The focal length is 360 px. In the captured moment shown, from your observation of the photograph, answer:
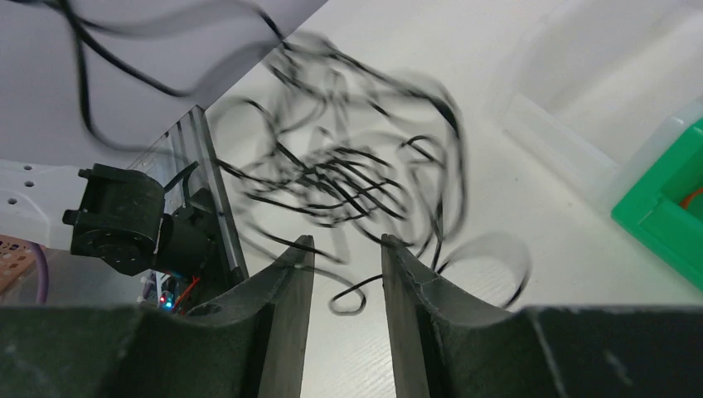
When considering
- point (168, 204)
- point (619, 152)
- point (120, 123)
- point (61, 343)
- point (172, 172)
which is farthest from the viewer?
point (120, 123)

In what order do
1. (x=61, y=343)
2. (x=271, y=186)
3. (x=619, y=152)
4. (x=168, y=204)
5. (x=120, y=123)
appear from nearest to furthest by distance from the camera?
1. (x=61, y=343)
2. (x=619, y=152)
3. (x=271, y=186)
4. (x=168, y=204)
5. (x=120, y=123)

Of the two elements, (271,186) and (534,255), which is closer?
(534,255)

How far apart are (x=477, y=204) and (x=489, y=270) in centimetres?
5.7

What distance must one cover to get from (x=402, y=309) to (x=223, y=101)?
0.575 meters

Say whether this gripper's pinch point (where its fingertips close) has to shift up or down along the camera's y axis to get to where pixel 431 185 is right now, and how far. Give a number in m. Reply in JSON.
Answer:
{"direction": "up", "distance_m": 0.030}

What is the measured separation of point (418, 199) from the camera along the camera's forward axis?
328 mm

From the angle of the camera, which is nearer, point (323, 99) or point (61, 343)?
point (61, 343)

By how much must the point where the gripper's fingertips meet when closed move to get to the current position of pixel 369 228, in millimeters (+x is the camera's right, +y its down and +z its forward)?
(20, 10, 190)

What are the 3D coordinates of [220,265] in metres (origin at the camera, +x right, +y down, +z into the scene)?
(-0.147, 0.074, 0.406)

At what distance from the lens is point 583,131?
0.279 meters

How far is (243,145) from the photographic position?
1.649 ft

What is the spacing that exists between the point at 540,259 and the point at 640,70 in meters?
0.171

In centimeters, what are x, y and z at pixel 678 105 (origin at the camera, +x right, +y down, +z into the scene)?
(23.5, -6.8, 25.4)

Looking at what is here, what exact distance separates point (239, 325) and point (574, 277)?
25.5 cm

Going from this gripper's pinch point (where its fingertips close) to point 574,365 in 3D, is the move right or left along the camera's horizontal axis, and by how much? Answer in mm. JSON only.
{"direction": "right", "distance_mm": 21}

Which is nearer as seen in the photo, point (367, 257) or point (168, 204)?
point (367, 257)

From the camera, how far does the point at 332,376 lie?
29.5 cm

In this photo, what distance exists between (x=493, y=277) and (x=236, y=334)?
0.831 ft

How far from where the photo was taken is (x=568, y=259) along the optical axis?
0.248 metres

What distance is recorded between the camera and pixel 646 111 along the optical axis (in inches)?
10.36

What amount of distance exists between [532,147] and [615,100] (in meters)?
0.074

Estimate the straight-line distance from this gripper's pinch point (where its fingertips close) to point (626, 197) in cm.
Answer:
17.8

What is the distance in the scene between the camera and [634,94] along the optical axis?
0.894 feet

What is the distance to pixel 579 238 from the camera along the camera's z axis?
25.0cm

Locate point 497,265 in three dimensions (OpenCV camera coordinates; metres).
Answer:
(0.112, 0.049, 0.269)

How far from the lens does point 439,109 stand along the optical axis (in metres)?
0.360
